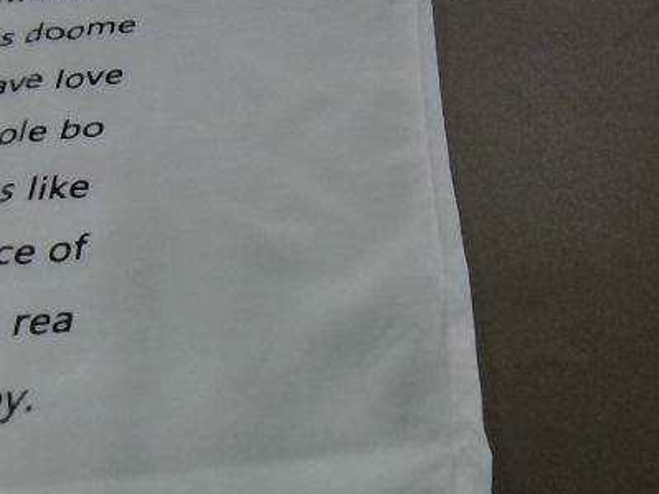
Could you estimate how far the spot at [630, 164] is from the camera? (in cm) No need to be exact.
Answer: 21 centimeters
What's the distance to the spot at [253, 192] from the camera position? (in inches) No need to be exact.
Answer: 9 inches
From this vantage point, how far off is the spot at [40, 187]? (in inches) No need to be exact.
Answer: 9 inches
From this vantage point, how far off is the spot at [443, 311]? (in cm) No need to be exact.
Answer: 19 centimeters
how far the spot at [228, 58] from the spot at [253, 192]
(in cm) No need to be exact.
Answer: 6 centimeters
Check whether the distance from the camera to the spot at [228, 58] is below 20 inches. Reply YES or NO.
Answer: YES
